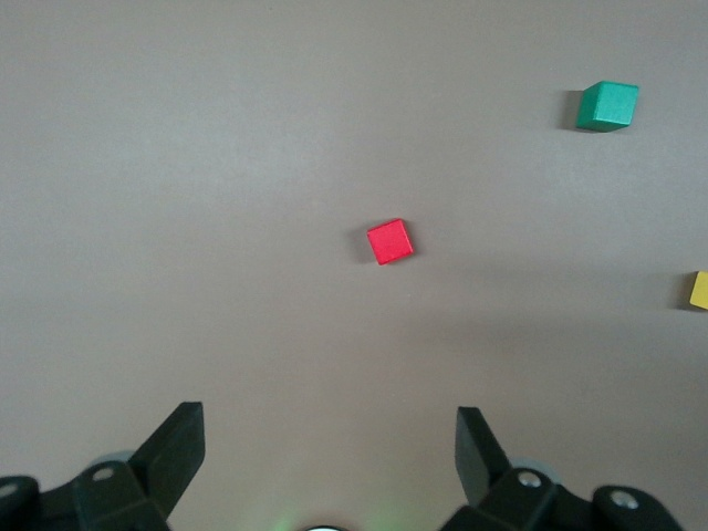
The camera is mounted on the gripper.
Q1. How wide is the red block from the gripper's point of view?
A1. Roughly 50 mm

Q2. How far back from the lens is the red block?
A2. Roughly 578 mm

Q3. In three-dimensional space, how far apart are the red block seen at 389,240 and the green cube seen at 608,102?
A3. Roughly 328 mm

